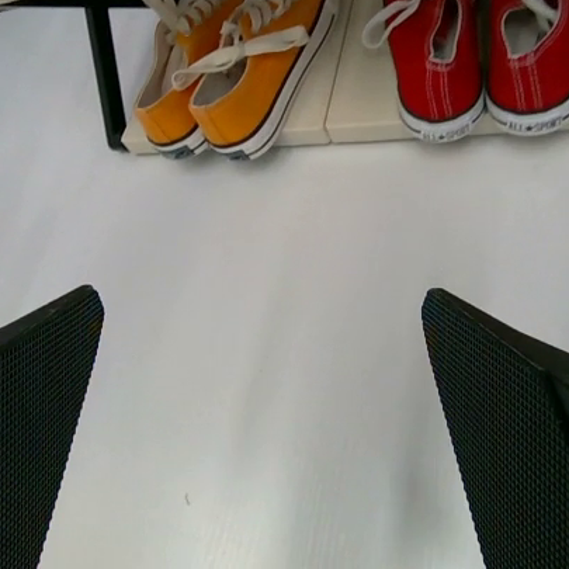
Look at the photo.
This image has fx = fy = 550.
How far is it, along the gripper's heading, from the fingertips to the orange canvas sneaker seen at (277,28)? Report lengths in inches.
14.5 inches
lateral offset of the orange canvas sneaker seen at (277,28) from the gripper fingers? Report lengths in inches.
Right: 0.3 inches
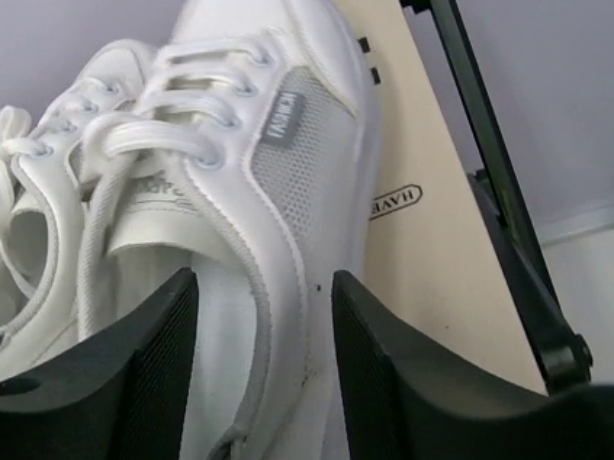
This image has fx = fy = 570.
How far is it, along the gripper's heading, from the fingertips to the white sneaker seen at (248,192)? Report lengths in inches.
1.0 inches
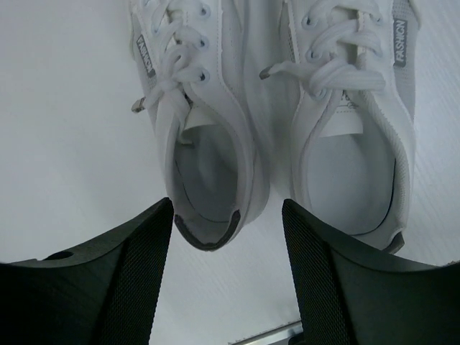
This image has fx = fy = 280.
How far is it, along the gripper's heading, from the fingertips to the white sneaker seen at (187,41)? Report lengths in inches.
2.7 inches
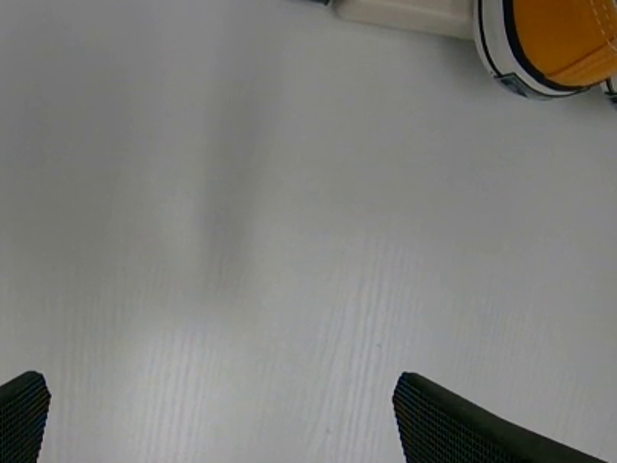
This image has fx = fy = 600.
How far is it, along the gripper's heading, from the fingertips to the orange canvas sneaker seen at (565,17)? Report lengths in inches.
6.1 inches
